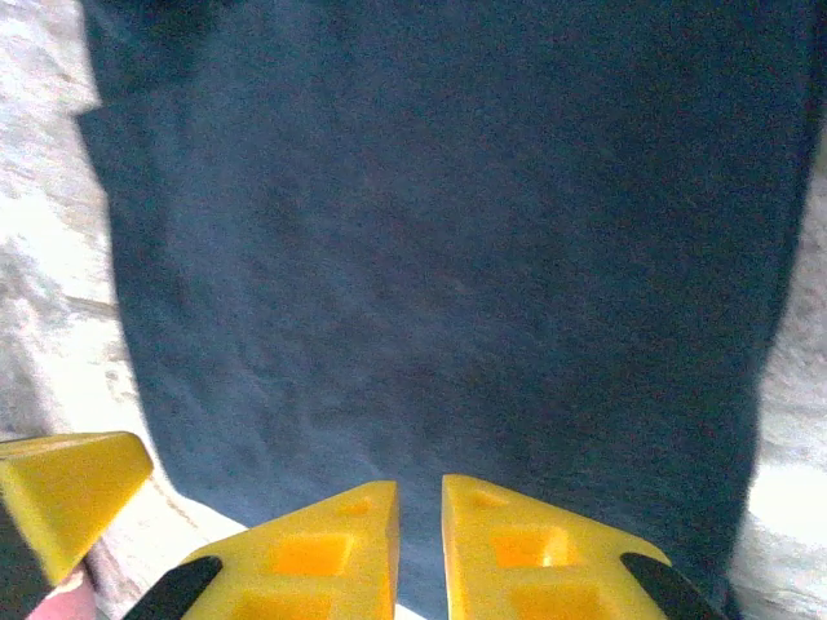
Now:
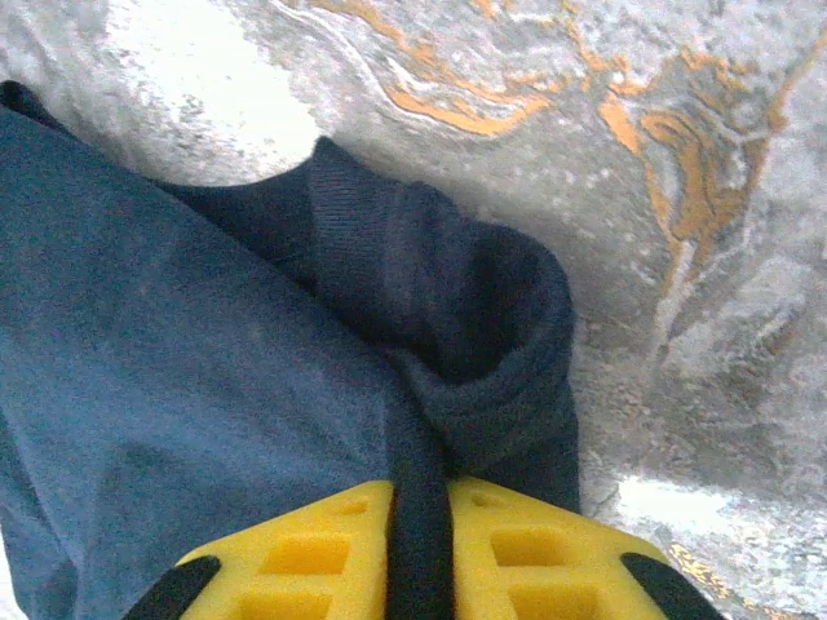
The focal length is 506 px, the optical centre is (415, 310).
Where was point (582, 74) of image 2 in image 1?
out of view
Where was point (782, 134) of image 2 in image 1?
out of view
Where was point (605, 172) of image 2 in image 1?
out of view
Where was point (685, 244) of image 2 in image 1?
out of view
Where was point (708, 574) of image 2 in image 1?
out of view
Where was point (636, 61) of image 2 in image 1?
out of view
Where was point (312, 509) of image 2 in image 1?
on the gripper
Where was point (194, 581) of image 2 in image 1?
on the gripper
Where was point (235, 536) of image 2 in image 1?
on the gripper
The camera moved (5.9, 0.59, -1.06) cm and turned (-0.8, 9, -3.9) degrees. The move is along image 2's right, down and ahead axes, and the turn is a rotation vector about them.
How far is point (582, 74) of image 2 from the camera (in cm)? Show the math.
Same point in image 1: out of view, so can't triangulate
Depth by eye ≈ 8.6 cm
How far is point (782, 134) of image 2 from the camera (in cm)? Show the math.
Same point in image 1: out of view, so can't triangulate
Depth by eye ≈ 7.5 cm
